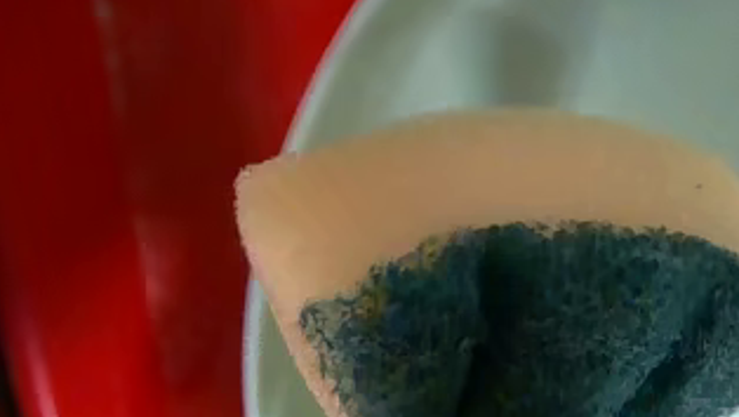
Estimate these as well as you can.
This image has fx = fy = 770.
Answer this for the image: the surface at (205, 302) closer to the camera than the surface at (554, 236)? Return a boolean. False
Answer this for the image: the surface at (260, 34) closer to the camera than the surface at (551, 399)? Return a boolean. False
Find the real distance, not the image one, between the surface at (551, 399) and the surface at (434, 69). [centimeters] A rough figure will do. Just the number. 5
